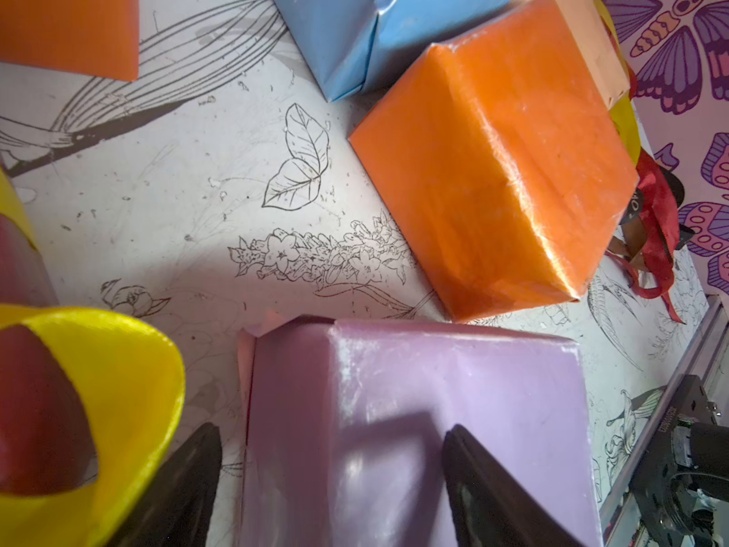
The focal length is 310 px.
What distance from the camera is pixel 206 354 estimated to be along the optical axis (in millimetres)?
133

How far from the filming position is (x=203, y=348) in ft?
0.435

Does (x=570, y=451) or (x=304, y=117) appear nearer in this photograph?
(x=570, y=451)

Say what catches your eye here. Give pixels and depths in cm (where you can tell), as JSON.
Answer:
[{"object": "lilac box", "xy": [407, 378], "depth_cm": 9.5}, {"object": "yellow bow", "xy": [124, 341]}]

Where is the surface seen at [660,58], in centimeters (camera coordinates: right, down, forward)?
(43.2, -29.7, 49.5)

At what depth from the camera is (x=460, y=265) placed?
18.4 cm

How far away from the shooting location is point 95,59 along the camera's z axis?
4.54 inches

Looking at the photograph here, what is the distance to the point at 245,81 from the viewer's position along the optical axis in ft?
0.537

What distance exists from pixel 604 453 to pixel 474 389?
276mm

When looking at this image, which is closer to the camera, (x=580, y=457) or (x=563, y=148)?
(x=580, y=457)

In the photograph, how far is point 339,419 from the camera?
0.266 feet

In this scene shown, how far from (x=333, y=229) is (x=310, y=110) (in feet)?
0.233

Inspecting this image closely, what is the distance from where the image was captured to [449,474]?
99 millimetres

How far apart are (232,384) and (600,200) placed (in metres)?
0.217

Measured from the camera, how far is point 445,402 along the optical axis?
0.334 ft

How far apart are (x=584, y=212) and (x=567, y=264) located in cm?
3.8

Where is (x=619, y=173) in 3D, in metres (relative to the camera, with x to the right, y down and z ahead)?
(0.156, -0.058, 0.206)
